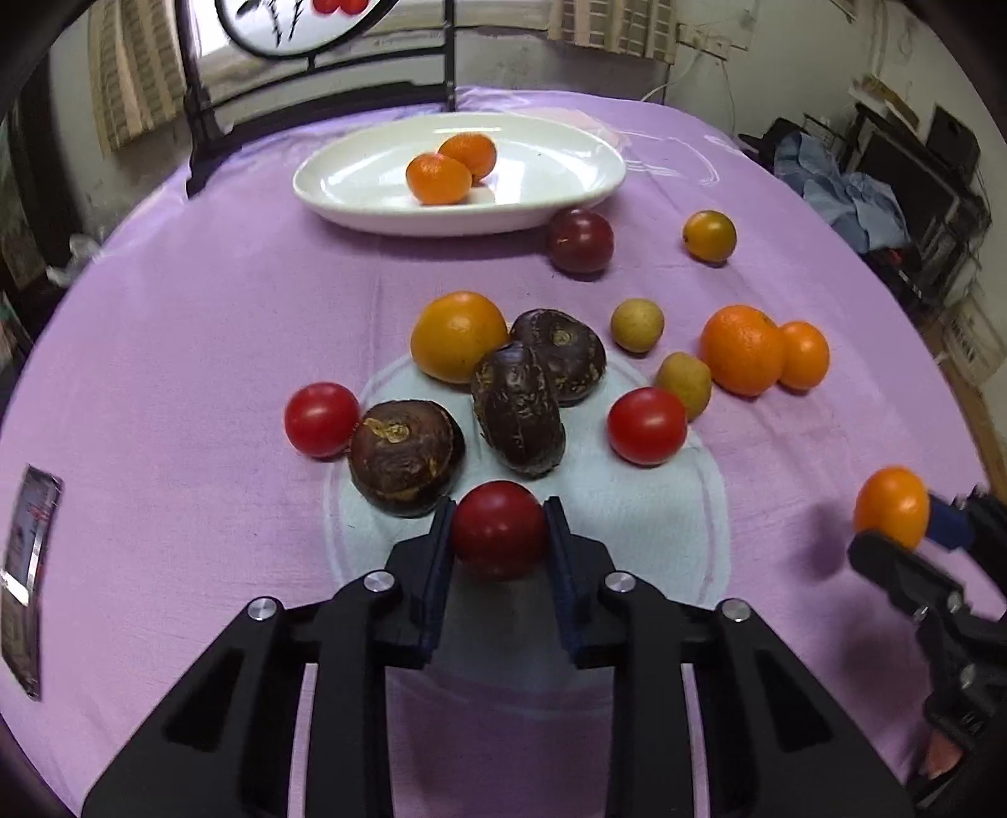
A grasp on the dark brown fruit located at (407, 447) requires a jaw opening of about 3.8 cm.
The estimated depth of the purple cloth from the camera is 19.3 cm.
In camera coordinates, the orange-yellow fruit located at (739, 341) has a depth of 14.6 cm.
